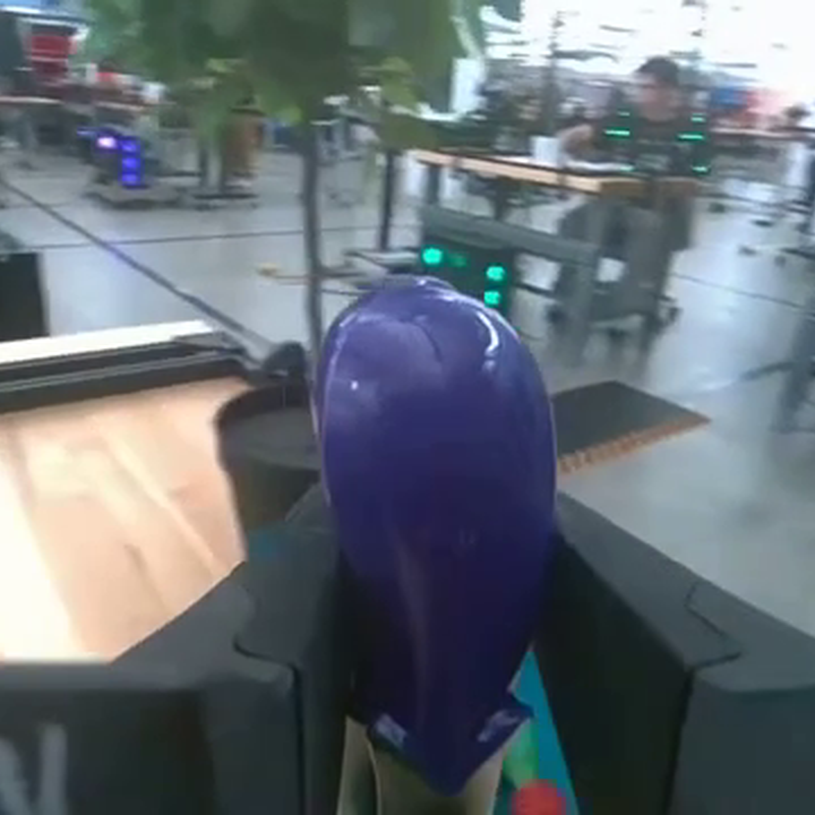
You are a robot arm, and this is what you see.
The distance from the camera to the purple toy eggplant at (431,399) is 77 millimetres.
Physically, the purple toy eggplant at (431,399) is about 56 millimetres in length.
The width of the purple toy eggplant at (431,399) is 24 millimetres.
